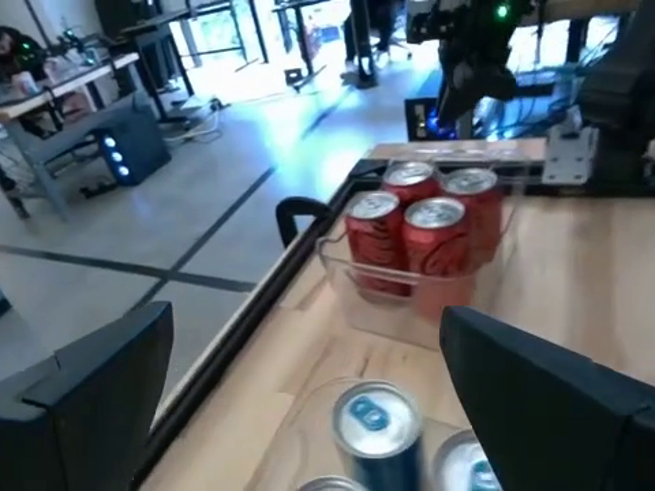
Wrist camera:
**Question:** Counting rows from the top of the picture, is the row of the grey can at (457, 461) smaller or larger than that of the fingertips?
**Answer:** The row number is larger for the grey can at (457, 461).

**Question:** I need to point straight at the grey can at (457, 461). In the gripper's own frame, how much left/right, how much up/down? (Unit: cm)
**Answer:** It's 8.9 cm right and 12.8 cm down.

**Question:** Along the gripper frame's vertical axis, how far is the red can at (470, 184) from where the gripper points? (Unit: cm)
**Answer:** Shift 3.6 cm down.

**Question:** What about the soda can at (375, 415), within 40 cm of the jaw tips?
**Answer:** Yes.

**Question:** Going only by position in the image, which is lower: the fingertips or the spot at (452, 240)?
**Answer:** In the image, the fingertips appear lower than the spot at (452, 240).

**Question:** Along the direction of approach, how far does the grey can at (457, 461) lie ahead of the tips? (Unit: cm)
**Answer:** 8.2 cm.

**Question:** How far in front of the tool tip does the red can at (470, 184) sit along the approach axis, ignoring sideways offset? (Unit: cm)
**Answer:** 35.4 cm.

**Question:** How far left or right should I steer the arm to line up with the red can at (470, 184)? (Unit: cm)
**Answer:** Approximately 19.6 cm right.

